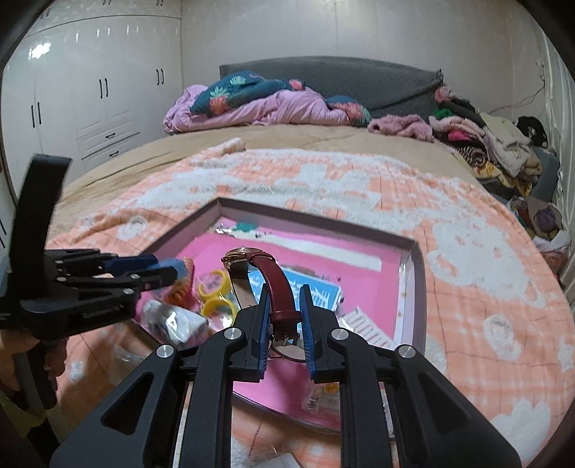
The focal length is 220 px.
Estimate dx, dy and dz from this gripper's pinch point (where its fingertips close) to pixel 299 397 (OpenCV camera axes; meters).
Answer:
(0.010, 0.091, 0.011)

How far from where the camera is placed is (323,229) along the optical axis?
0.295 metres

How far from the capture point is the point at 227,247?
0.294m

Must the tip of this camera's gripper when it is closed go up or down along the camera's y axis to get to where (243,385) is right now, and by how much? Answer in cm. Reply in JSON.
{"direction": "down", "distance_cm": 8.6}

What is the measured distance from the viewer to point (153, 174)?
589 mm

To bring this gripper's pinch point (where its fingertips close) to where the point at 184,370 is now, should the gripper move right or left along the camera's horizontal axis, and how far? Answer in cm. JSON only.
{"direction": "left", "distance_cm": 3.6}

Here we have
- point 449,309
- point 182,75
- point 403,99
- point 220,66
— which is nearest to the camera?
point 449,309

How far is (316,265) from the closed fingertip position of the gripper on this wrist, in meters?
0.139

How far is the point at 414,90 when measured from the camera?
1312 millimetres

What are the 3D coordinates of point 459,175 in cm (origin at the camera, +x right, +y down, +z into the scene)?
(64.5, -22.7, 60.5)

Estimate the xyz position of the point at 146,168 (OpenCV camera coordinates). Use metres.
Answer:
(-0.523, -0.254, 0.678)

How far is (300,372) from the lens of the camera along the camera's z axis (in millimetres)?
159

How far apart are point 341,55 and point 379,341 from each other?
2.279 meters

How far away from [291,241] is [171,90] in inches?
114.77

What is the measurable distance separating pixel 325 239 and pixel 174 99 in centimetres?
295.0

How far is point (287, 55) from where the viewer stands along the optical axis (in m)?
1.668

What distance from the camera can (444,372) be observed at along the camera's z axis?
0.132 meters

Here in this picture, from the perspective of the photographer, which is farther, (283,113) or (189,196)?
(283,113)

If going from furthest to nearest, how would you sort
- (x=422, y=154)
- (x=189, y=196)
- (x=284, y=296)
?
(x=422, y=154) → (x=189, y=196) → (x=284, y=296)

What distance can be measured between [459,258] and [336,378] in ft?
1.047

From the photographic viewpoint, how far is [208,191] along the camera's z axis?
1.449 ft

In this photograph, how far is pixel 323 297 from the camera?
0.221 metres

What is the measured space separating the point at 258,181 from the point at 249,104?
1.119 meters

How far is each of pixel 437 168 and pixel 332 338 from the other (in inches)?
32.51

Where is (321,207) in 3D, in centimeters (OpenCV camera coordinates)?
(6.3, -5.1, 37.9)

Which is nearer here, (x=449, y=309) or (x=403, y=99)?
(x=449, y=309)

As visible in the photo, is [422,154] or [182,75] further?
[182,75]
